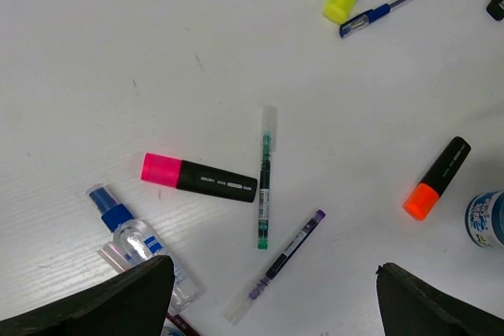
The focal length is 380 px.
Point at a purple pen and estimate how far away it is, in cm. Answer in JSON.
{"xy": [285, 257], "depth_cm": 36.8}
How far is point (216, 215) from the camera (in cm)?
36.2
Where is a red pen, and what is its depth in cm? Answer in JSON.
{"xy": [192, 335], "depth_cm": 34.9}
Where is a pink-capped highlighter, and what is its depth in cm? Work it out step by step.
Pixel: (200, 177)
Edges: (142, 166), (256, 191)
Apparent span = √((256 − 142)² + (191 − 166)²) = 117 px
Actual span ≈ 10.4 cm
Distance from the camera = focal length × actual span / apparent span = 380 × 10.4 / 117 = 33.8 cm
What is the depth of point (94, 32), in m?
0.341
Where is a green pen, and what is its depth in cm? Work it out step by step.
Pixel: (263, 179)
Edges: (264, 249), (270, 106)
Apparent span = √((270 − 264)² + (249 − 106)²) = 143 px
Actual span ≈ 14.3 cm
Distance from the camera = focal length × actual span / apparent span = 380 × 14.3 / 143 = 38.0 cm
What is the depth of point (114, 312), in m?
0.102
